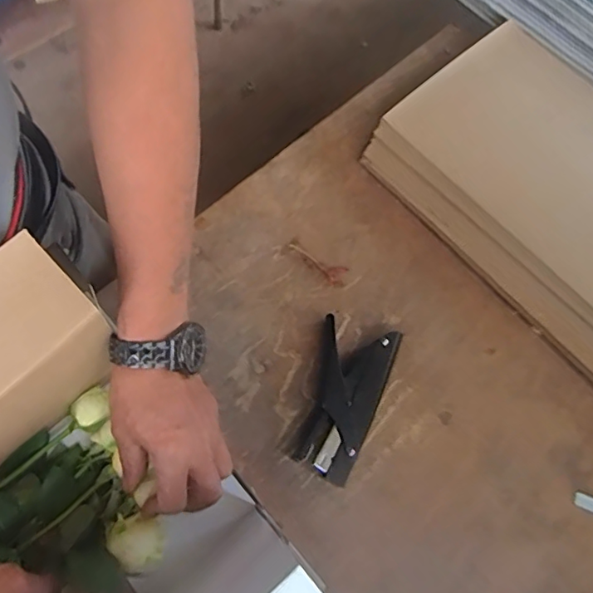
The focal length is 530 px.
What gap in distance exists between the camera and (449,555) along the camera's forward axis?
19.48 inches

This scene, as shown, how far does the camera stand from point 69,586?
410mm

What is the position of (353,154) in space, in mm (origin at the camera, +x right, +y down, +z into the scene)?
(62, -161, 612)

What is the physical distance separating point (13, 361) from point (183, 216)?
150 millimetres

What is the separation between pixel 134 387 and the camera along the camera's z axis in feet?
1.240

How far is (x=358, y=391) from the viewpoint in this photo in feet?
1.660

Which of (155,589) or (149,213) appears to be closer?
(149,213)

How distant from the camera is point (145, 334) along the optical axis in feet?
1.224

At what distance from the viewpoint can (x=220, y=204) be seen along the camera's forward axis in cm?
56.9

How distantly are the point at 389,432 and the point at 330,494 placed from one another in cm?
8.1

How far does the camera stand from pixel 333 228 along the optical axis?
571mm

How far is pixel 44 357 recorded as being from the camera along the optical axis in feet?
1.068

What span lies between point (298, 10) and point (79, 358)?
1.456 m

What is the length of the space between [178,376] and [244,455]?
13.5cm

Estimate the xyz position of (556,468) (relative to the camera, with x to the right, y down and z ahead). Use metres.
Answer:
(0.238, 0.160, 0.537)

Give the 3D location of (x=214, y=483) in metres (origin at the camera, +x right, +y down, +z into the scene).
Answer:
(-0.064, 0.144, 0.405)

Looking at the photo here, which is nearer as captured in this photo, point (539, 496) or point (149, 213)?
point (149, 213)

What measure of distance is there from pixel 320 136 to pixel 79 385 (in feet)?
1.235

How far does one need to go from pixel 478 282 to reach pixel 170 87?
1.250 ft

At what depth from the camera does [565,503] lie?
0.528m

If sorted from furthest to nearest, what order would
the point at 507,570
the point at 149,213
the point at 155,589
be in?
the point at 507,570
the point at 155,589
the point at 149,213

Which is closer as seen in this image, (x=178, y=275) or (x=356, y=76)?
(x=178, y=275)

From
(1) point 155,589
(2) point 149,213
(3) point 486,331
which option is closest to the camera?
(2) point 149,213
